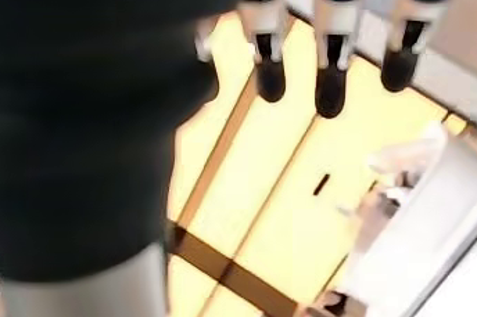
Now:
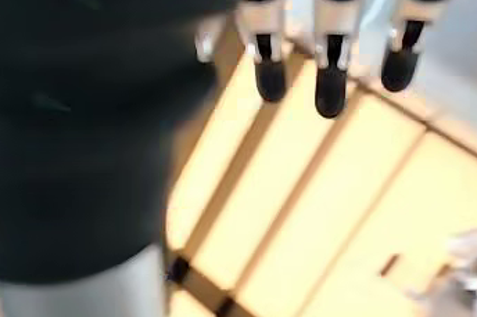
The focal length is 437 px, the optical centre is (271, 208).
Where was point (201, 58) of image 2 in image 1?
on the gripper
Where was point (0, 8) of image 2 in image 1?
on the gripper
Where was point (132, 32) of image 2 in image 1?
on the gripper
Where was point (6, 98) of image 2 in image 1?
on the gripper
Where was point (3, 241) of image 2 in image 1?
on the gripper
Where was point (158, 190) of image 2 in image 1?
on the gripper
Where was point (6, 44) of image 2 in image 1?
on the gripper
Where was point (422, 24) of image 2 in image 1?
on the gripper
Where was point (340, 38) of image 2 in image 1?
on the gripper
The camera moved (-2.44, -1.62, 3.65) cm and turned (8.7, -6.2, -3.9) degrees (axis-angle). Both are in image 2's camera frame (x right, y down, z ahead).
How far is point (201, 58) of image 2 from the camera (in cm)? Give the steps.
Match in image 1: it moves with the camera, so can't triangulate
Estimated depth: about 6.0 cm
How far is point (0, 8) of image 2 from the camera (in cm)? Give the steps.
Match in image 1: it moves with the camera, so can't triangulate
Estimated depth: about 4.3 cm
